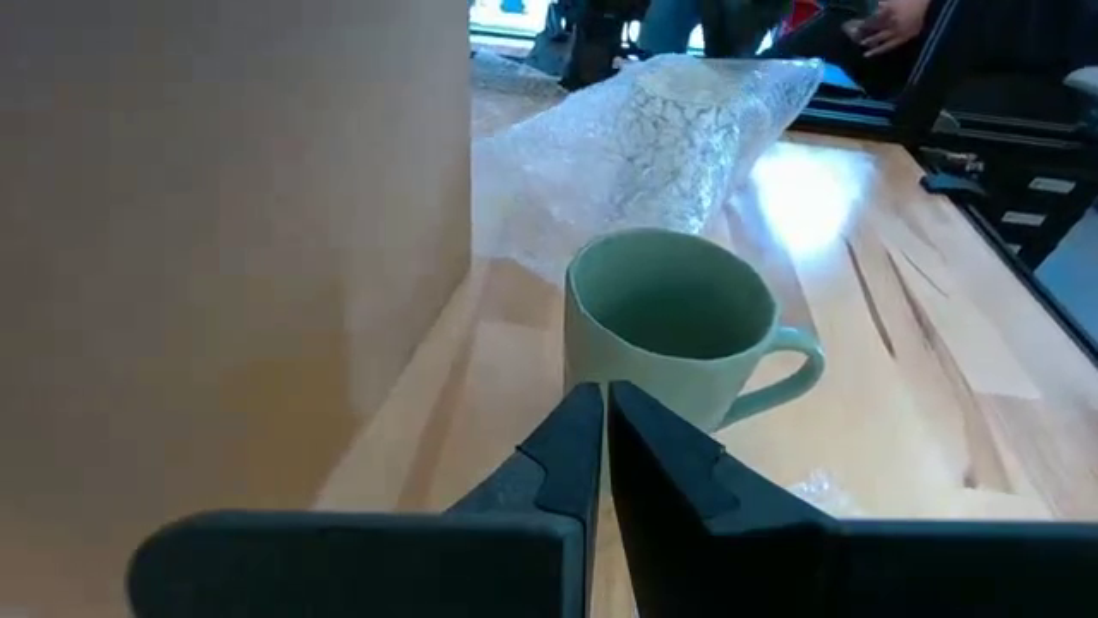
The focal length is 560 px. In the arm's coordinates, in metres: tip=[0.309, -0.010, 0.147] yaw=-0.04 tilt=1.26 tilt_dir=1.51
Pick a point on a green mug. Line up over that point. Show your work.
Green mug: at (673, 328)
Going straight down, the gripper lands: below the picture
Gap right in the picture ≈ 0.052 m
Gap up in the picture ≈ 0.131 m
Picture right, in the arm's axes = (cos(yaw), sin(yaw)) = (cos(-0.04), sin(-0.04)) = (0.999, -0.040)
Picture up, in the arm's axes = (-sin(yaw), cos(yaw)) = (0.040, 0.999)
Move = gap right × picture right + gap up × picture up = 0.052 × (0.999, -0.040) + 0.131 × (0.040, 0.999) = (0.057, 0.129) m
New position = tip + move = (0.309, -0.010) + (0.057, 0.129) = (0.366, 0.119) m
Length of the move = √(0.057² + 0.129²) = 0.141 m
Lined up before the move (within 0.02 m)? 0.141 ≥ 0.02, so no
